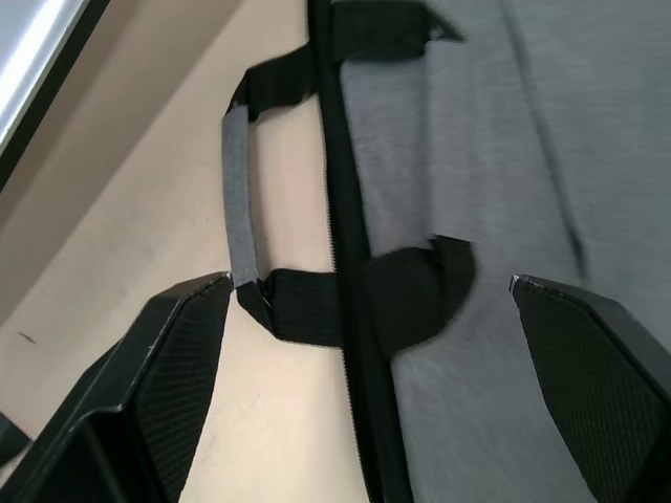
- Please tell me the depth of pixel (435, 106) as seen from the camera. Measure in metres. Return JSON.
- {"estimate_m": 0.180}
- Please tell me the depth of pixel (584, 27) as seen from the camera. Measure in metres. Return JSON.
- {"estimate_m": 0.185}
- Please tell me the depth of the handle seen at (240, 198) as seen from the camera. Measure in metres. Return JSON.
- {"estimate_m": 0.201}
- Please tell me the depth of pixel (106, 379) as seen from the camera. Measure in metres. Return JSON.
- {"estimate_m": 0.061}
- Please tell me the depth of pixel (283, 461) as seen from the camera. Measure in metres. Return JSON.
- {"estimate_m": 0.164}
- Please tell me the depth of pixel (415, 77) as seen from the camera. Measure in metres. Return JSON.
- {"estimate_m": 0.192}
